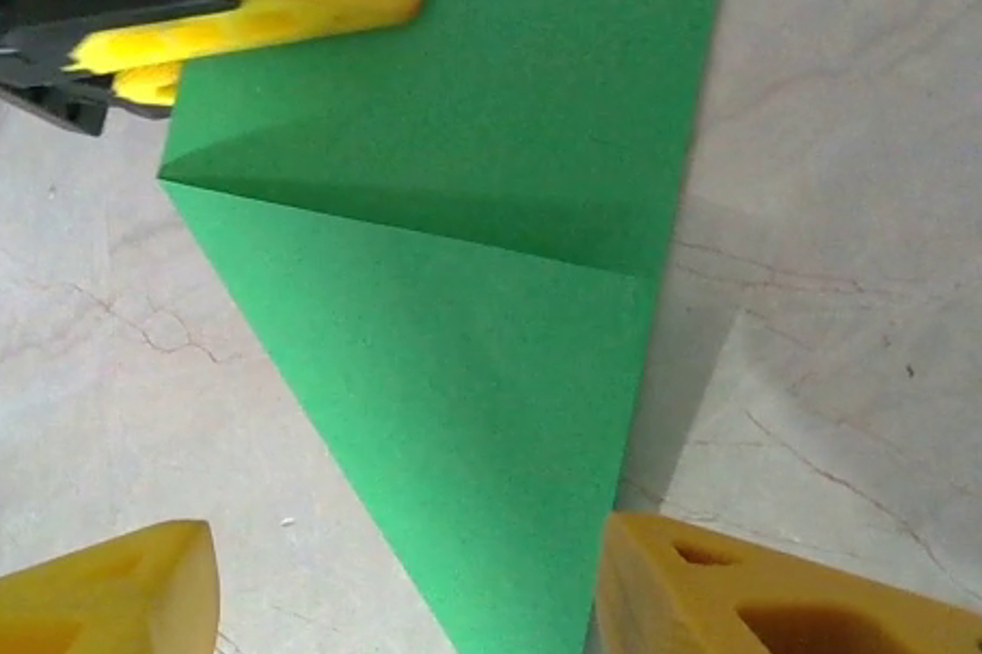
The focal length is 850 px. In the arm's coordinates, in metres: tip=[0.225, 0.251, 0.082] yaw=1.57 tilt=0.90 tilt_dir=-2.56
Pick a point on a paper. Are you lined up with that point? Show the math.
Paper: at (428, 203)
Going straight down, the gripper lands at: (637, 525)
Gap right in the picture ≈ -0.025 m
Gap up in the picture ≈ 0.057 m
Picture right, in the arm's axes = (cos(yaw), sin(yaw)) = (cos(1.57), sin(1.57)) = (0.001, 1.000)
Picture up, in the arm's axes = (-sin(yaw), cos(yaw)) = (-1.000, 0.001)
Move = gap right × picture right + gap up × picture up = -0.025 × (0.001, 1.000) + 0.057 × (-1.000, 0.001) = (-0.057, -0.025) m
New position = tip + move = (0.225, 0.251) + (-0.057, -0.025) = (0.168, 0.226) m
Length of the move = √((-0.057)² + (-0.025)²) = 0.062 m
Lined up (within 0.02 m)? 0.062 ≥ 0.02, so no
